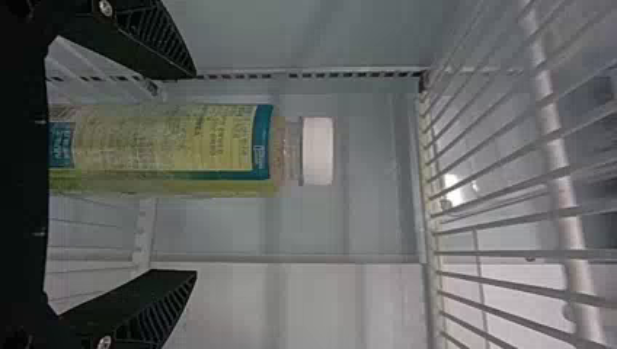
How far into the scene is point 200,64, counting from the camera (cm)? 31.5 centimeters
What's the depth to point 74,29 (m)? 0.114 meters
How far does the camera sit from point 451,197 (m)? 0.267 meters
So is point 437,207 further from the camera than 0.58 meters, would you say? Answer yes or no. no
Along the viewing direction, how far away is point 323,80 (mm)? 336 millimeters
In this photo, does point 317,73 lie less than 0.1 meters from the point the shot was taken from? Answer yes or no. no
